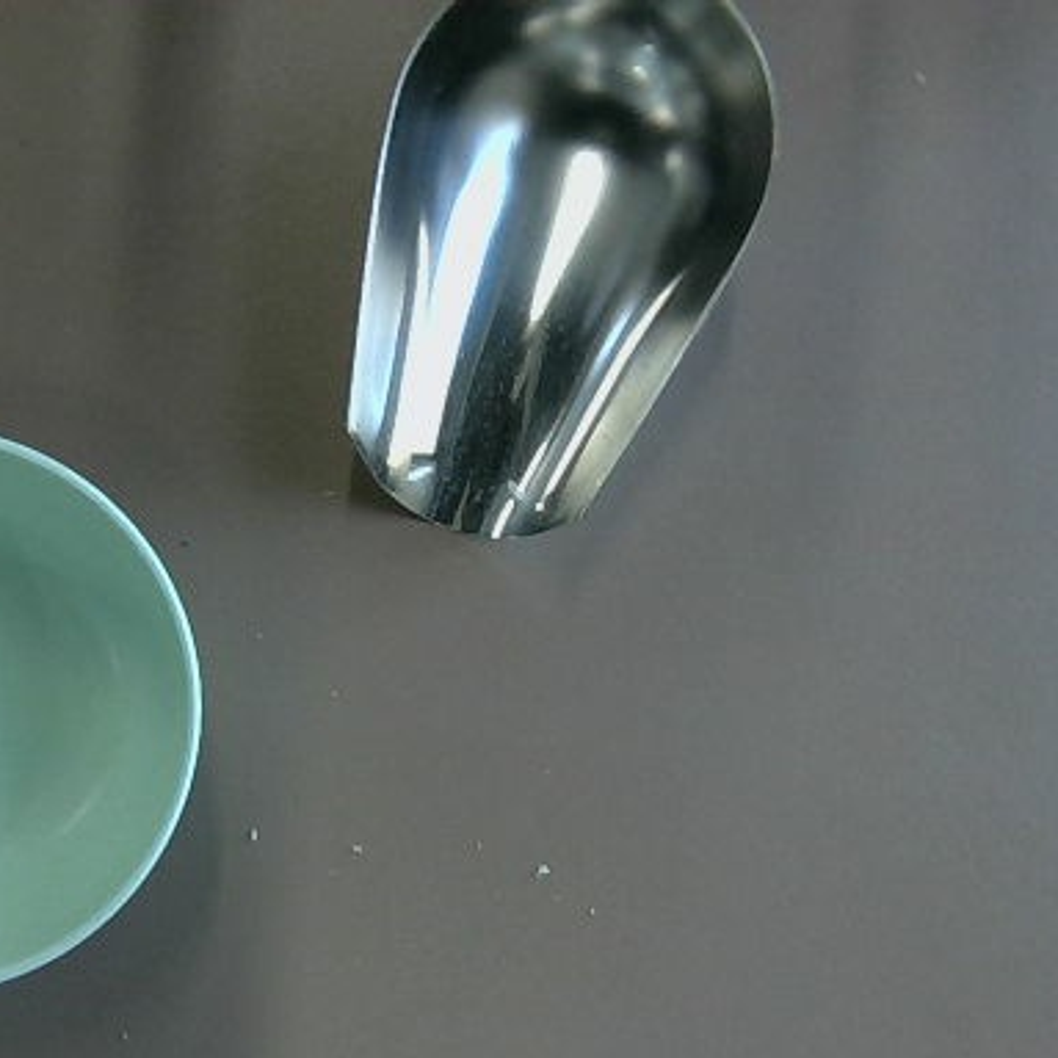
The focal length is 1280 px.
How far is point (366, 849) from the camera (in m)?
0.356
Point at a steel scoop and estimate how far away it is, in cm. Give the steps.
Position in the image: (556, 249)
Opposite edges: (369, 229), (721, 287)
Apparent span = √((721 - 369)² + (287 - 229)²) = 357 px
Physical span ≈ 9.2 cm
Depth = focal length · physical span / apparent span = 1280 · 9.2 / 357 = 33.0 cm
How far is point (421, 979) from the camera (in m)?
0.355
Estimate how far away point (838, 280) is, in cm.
35.6
